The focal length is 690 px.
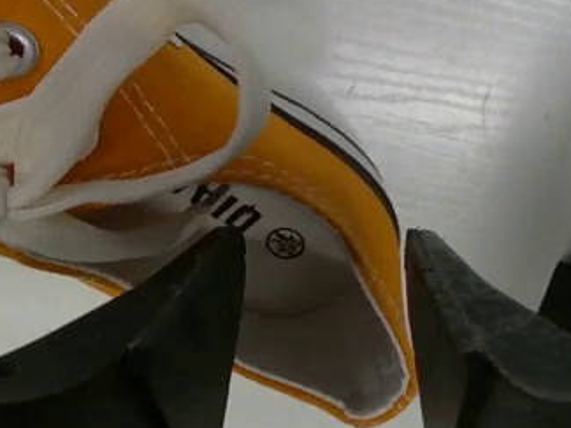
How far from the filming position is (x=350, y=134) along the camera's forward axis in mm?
205

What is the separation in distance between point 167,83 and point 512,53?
4.38 inches

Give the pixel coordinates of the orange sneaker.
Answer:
(134, 69)

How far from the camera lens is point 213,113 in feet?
0.453

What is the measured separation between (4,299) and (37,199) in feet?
0.347

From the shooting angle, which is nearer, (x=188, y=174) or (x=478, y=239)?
(x=188, y=174)

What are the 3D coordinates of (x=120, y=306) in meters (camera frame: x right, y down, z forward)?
(-0.023, 0.013, 0.102)

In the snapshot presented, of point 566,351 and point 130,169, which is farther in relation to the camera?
point 130,169

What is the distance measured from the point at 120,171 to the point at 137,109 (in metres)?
0.012

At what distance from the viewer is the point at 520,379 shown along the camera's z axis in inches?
2.64

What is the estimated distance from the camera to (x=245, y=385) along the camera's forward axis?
0.823ft

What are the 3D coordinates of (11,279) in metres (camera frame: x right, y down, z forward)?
(-0.083, 0.020, 0.218)

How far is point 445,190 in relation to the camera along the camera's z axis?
0.715ft

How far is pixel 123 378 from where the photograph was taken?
7.8cm

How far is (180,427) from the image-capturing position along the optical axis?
9.8 centimetres

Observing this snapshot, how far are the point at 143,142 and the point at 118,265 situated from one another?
0.029 m

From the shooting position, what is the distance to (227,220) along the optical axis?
0.153 m
